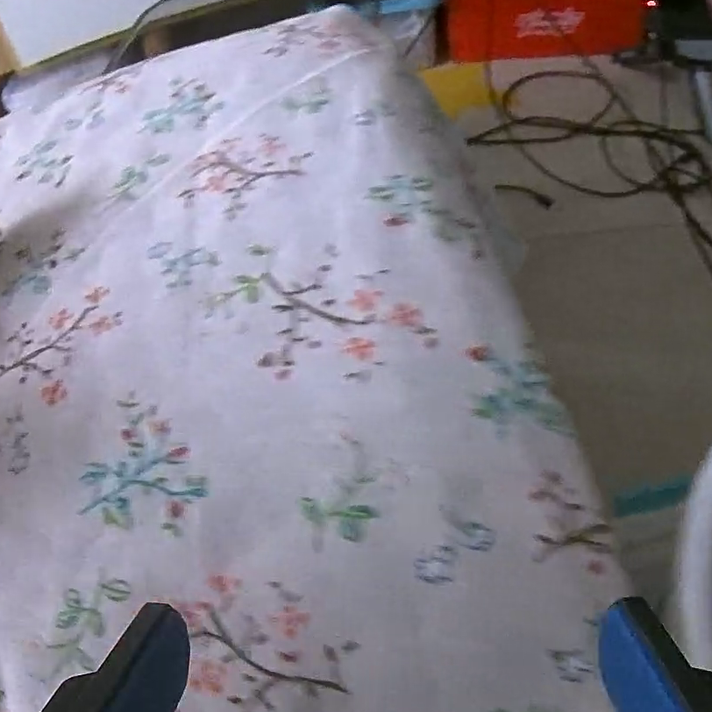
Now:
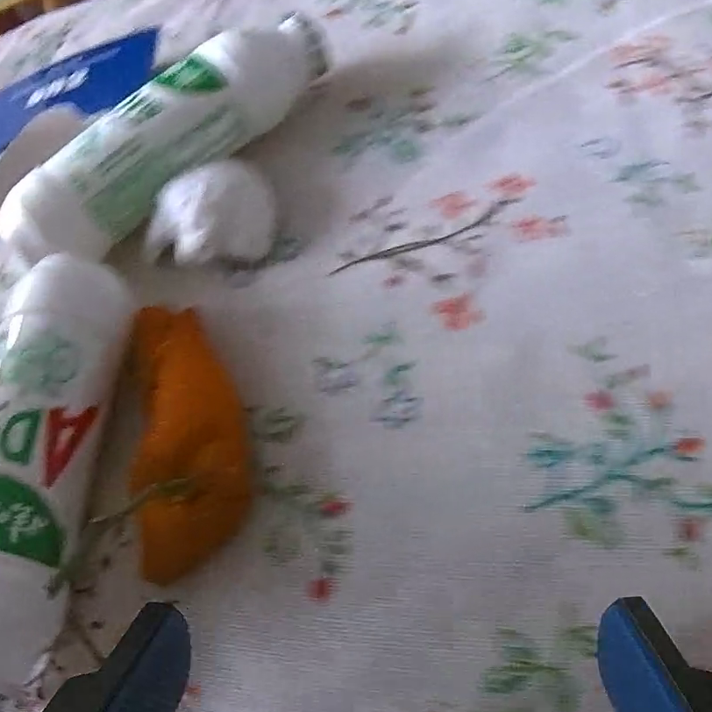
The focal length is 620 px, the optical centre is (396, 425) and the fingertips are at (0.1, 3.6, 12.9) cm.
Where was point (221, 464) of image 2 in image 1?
out of view
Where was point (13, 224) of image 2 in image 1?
out of view
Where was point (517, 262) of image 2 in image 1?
[90, 351]
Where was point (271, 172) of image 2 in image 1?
out of view
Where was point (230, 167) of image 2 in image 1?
out of view
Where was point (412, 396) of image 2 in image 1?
[25, 453]
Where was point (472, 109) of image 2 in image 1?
[85, 240]
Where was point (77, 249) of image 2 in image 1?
out of view
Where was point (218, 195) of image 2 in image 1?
out of view
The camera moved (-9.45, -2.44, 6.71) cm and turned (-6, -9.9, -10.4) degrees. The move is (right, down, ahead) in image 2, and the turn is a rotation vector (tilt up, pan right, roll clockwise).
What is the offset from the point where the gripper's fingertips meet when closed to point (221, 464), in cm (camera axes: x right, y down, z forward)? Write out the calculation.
Match in image 1: out of view, so can't triangulate
Depth by eye ≈ 12.3 cm
Right of the camera = (x − centre x) × depth / focal length = (221 − 396) × 12.3 / 620 = -3.5 cm
Down from the camera = (y − centre y) × depth / focal length = (464 − 425) × 12.3 / 620 = 0.8 cm
Offset = (right, down, depth) − fingertips = (-3.5, 0.8, 12.3) − (0.1, 3.6, 12.9) = (-3.6, -2.8, -0.6) cm
Between the fingers? no
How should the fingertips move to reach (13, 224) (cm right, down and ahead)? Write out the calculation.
Match in image 1: out of view, so can't triangulate
Depth by eye ≈ 13.9 cm
Right of the camera ≈ -10.4 cm
Down from the camera ≈ -5.5 cm
Offset = (right, down, depth) − fingertips = (-10.4, -5.5, 13.9) − (0.1, 3.6, 12.9) = (-10.5, -9.1, 1.0) cm
Between the fingers? no
